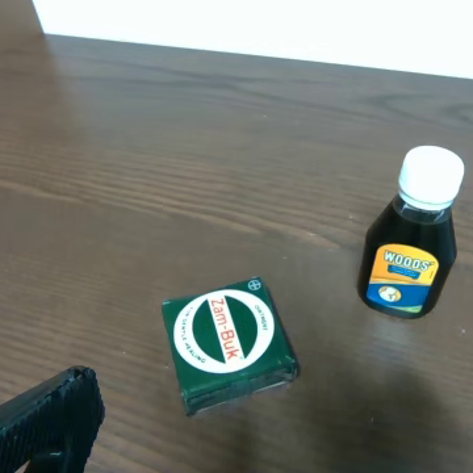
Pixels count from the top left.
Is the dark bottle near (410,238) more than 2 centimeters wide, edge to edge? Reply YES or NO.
YES
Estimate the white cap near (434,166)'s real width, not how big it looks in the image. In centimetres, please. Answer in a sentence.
The physical width of the white cap near (434,166) comes out to 3.0 centimeters.
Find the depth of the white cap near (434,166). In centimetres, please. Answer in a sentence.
The depth of the white cap near (434,166) is 21.5 centimeters.
